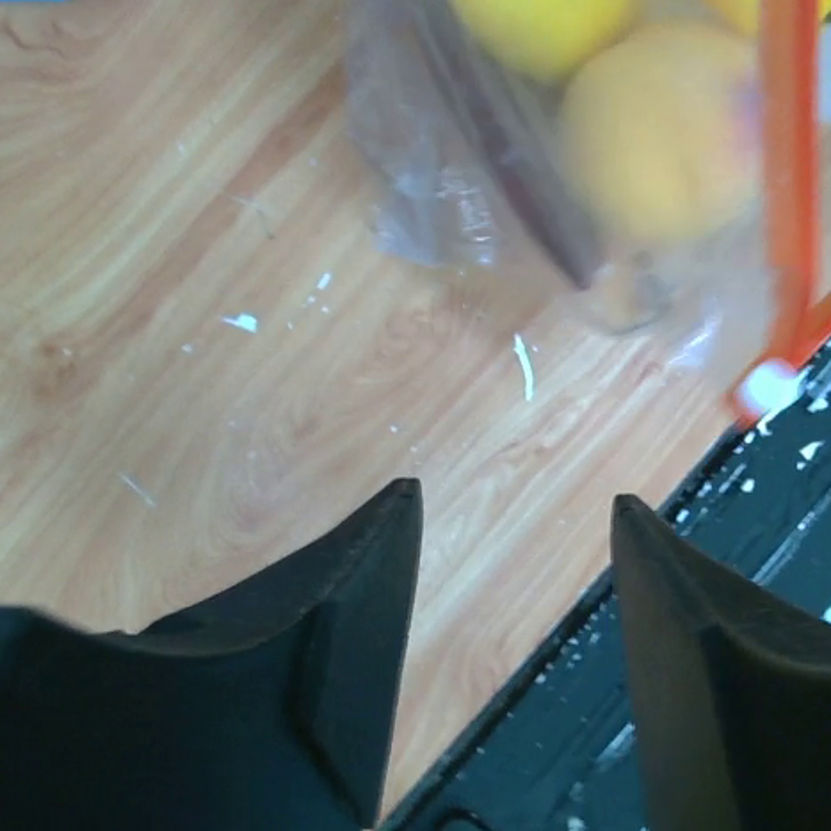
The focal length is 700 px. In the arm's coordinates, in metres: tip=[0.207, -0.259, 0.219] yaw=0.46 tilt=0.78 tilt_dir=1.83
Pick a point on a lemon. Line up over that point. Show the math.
Lemon: pixel (543, 25)
Spot straight below the gripper: (436, 404)
Offset right in the picture ≈ 0.025 m
Offset up in the picture ≈ 0.141 m
Picture right, in the arm's axes = (cos(yaw), sin(yaw)) = (cos(0.46), sin(0.46)) = (0.896, 0.444)
Picture up, in the arm's axes = (-sin(yaw), cos(yaw)) = (-0.444, 0.896)
Move = offset right × picture right + offset up × picture up = 0.025 × (0.896, 0.444) + 0.141 × (-0.444, 0.896) = (-0.040, 0.137) m
Goal = tip + move = (0.207, -0.259) + (-0.040, 0.137) = (0.167, -0.122) m
Distance to move = √((-0.040)² + 0.137²) = 0.143 m
Already lined up (within 0.02 m)? 0.143 ≥ 0.02, so no
